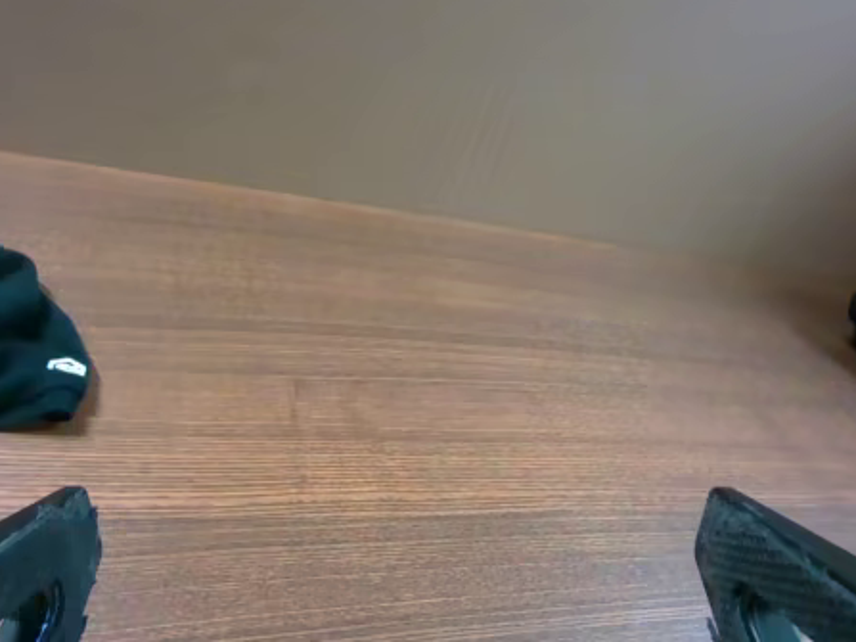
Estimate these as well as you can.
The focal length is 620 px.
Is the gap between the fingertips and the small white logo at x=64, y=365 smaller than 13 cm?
No

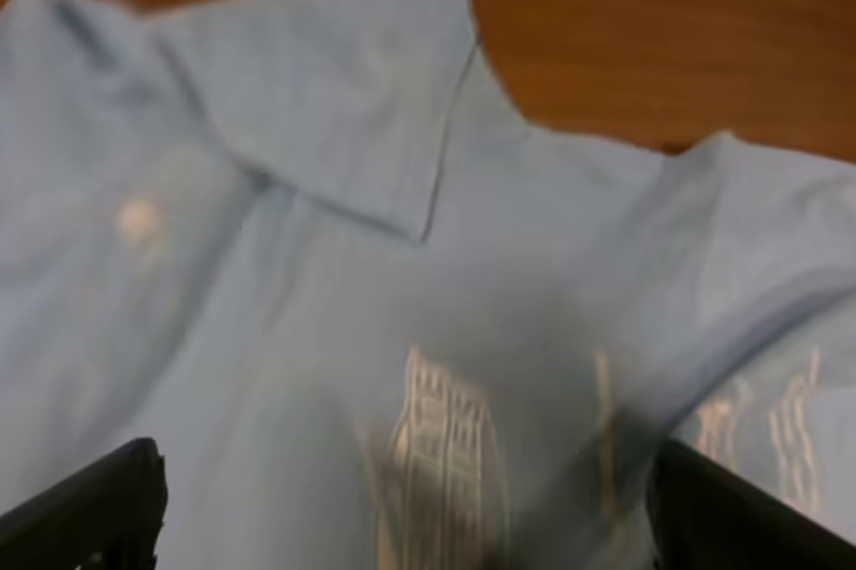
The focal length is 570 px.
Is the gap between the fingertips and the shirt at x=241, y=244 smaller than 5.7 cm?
No

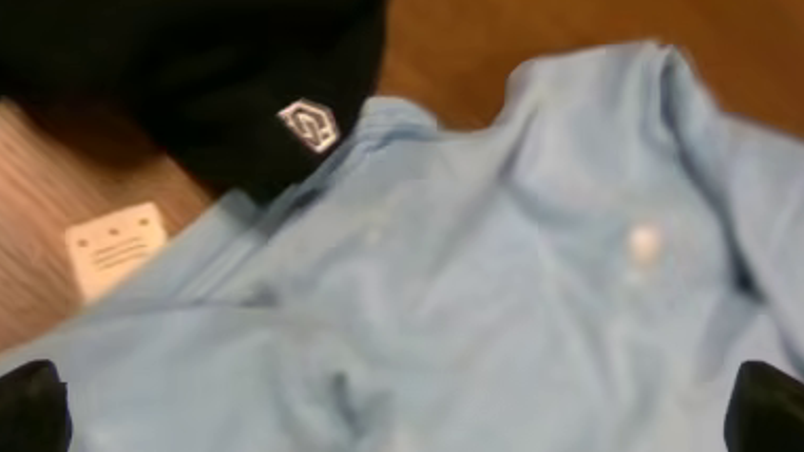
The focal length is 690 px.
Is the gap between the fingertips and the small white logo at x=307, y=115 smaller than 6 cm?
No

